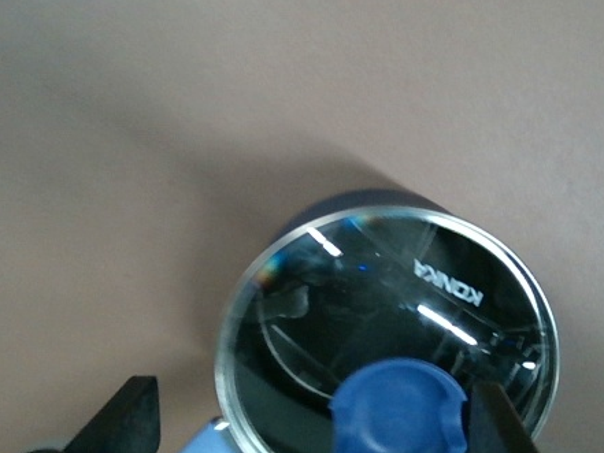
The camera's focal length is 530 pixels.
Prompt: the 3d offset from hand to the single blue knob seen at (400, 422) in hand frame
Measure in inches. Answer in JSON. Positive means right and up and forward.
Response: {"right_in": 1.2, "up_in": -1.2, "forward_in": 2.1}

